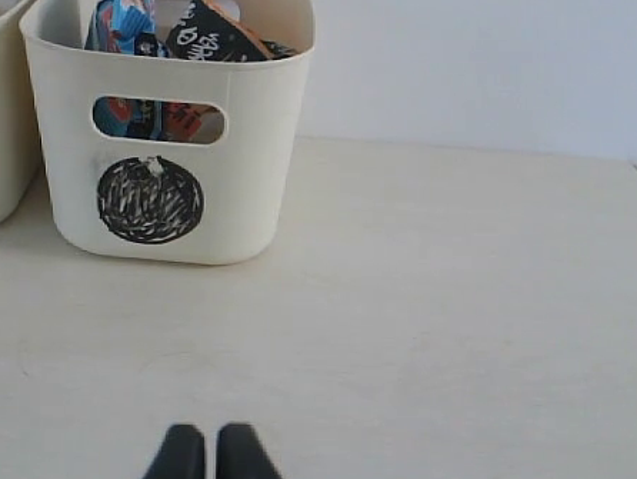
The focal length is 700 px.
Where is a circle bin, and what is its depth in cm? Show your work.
Pixel: (229, 179)
Opposite edges: (39, 117), (297, 117)
Size in the image = 297 - 39 = 258 px
Physical size ~ 15.7 cm
Depth = focal length * physical size / size in the image = 700 * 15.7 / 258 = 42.6 cm
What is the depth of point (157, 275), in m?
0.467
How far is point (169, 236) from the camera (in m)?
0.456
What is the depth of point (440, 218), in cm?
55.2
